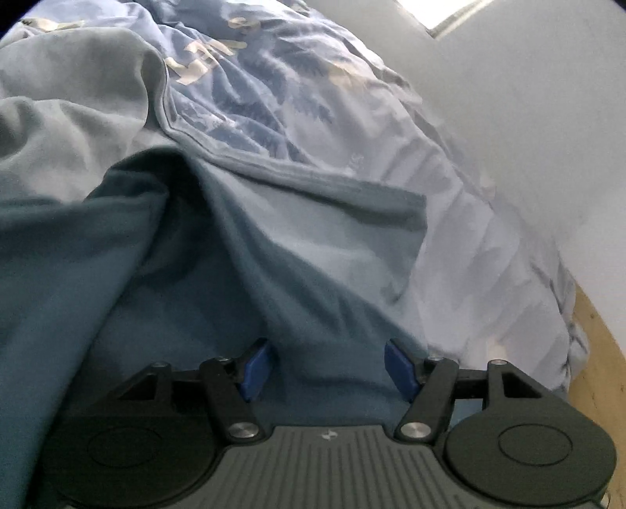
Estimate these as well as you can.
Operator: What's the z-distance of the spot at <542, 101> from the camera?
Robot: Its depth is about 76.9 cm.
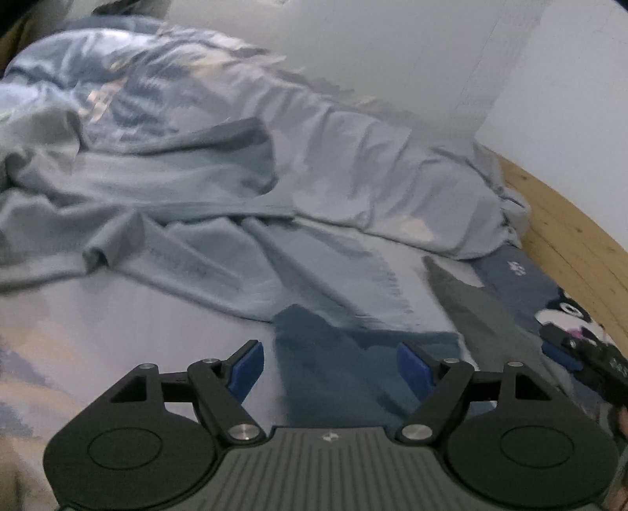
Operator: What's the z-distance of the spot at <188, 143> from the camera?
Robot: Its depth is about 39.2 cm.
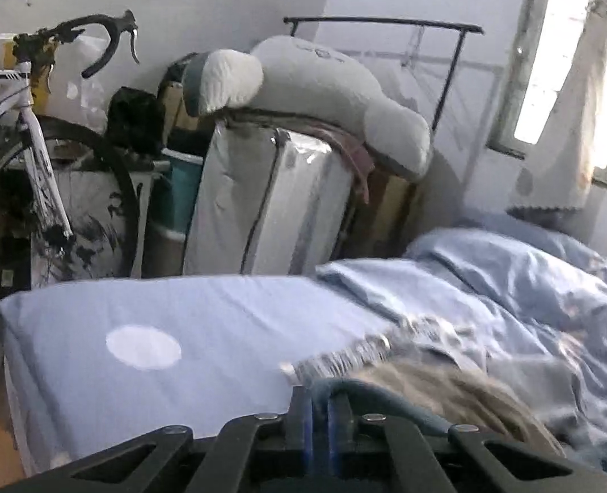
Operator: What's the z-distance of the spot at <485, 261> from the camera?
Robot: Its depth is about 105.9 cm.
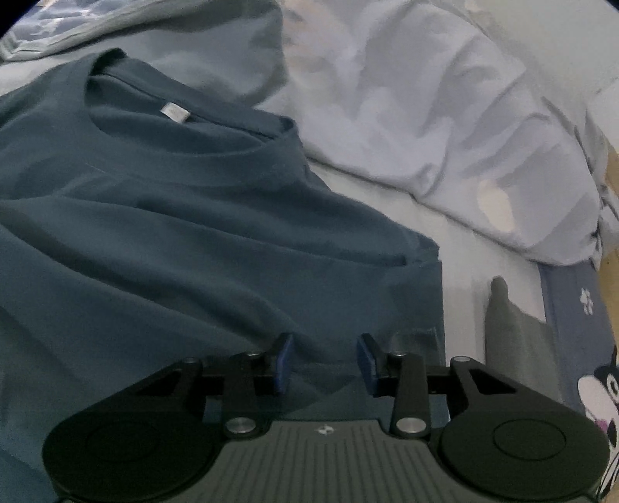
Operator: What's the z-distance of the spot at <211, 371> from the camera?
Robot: Its depth is about 8.4 cm.
